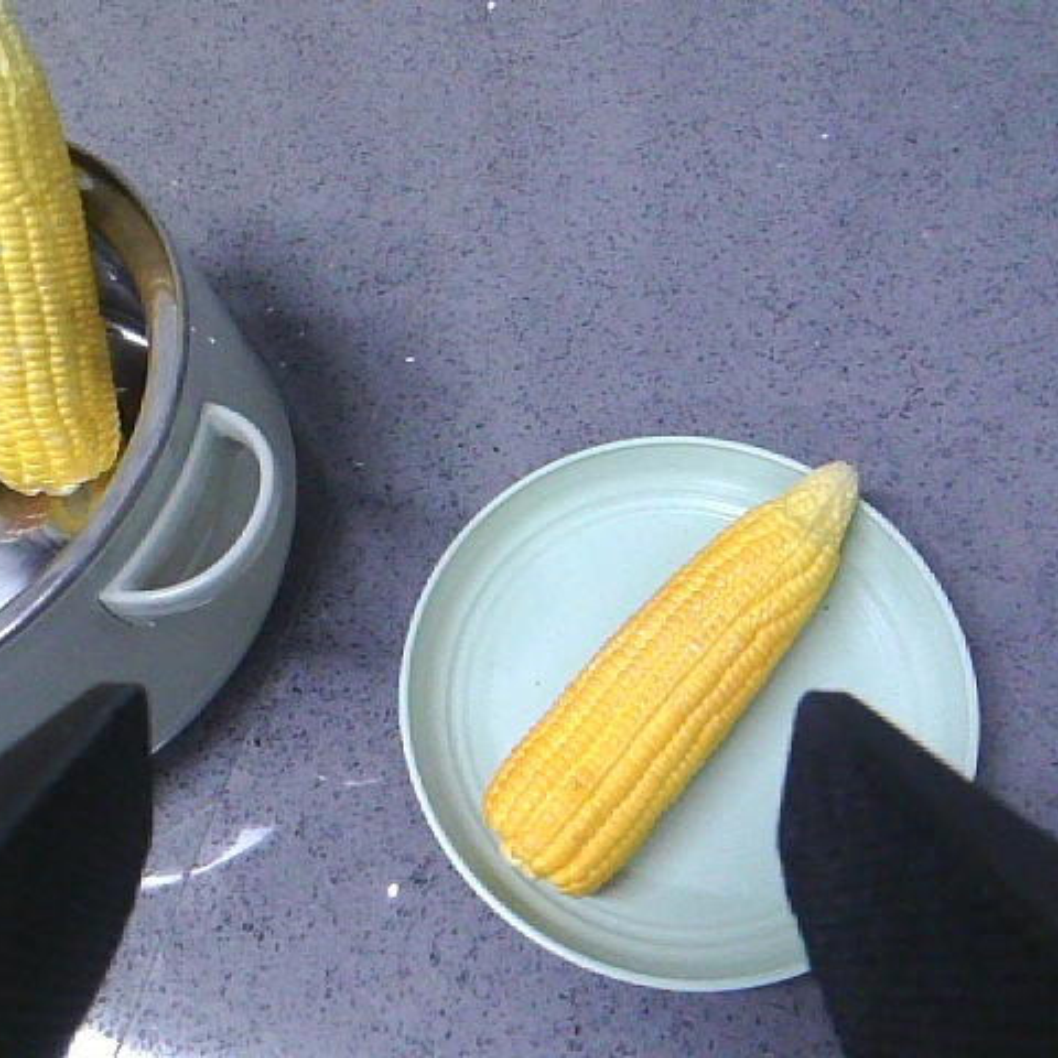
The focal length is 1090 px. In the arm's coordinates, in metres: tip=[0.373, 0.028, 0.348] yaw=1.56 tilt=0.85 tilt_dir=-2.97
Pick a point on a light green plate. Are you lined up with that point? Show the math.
Light green plate: pixel (567, 552)
Spot straight below the gripper: (618, 947)
Offset right in the image ≈ -0.013 m
Offset up in the image ≈ 0.143 m
Image right, in the arm's axes = (cos(yaw), sin(yaw)) = (cos(1.56), sin(1.56)) = (0.011, 1.000)
Image up, in the arm's axes = (-sin(yaw), cos(yaw)) = (-1.000, 0.011)
Move = offset right × image right + offset up × image up = -0.013 × (0.011, 1.000) + 0.143 × (-1.000, 0.011) = (-0.143, -0.011) m
Target = tip + move = (0.373, 0.028) + (-0.143, -0.011) = (0.230, 0.017) m
Length of the move = √((-0.143)² + (-0.011)²) = 0.143 m
Lined up (within 0.02 m)? 0.143 ≥ 0.02, so no
